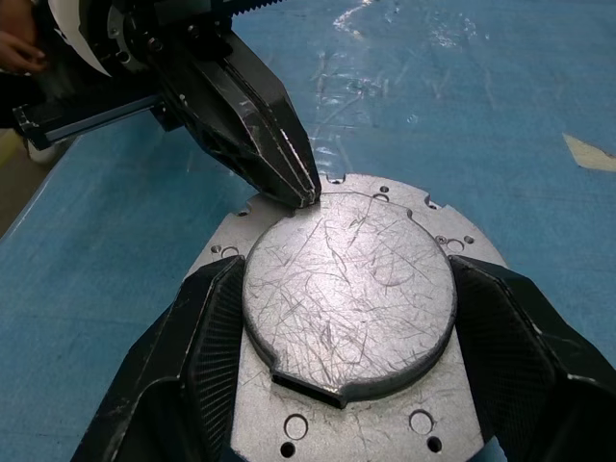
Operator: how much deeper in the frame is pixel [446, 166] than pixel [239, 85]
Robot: around 8.5 cm
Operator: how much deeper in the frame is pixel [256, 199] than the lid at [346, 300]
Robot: around 3.5 cm
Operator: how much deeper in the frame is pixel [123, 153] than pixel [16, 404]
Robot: around 7.8 cm
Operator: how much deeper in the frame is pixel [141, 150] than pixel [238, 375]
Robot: around 11.9 cm
